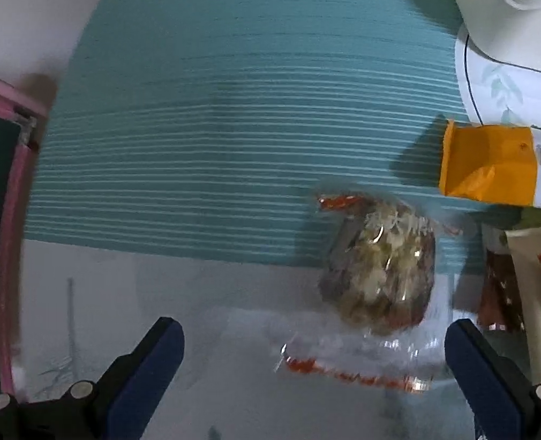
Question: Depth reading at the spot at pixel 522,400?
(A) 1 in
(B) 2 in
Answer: B

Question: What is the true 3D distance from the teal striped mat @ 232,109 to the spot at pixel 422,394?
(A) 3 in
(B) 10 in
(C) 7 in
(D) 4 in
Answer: C

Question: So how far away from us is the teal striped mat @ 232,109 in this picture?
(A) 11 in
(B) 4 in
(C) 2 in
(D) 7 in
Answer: D

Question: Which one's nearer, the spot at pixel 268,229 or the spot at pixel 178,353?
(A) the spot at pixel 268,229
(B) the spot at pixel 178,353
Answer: B

